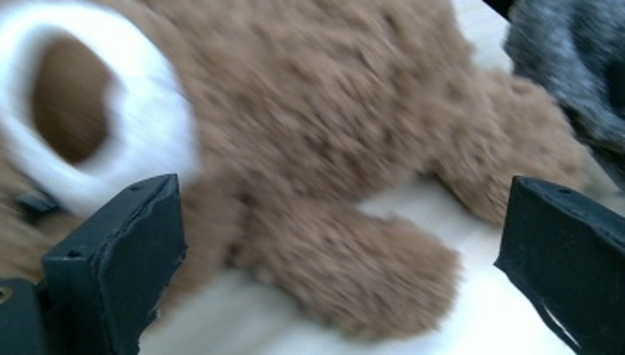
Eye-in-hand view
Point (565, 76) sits 0.210 m from the camera.
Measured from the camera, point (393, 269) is 0.174 m away.
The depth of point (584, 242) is 0.070 m.
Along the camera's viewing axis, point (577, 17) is 0.213 m out.
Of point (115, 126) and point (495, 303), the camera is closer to point (115, 126).
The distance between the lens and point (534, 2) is 0.216 m.
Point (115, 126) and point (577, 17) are 0.238 m apart.
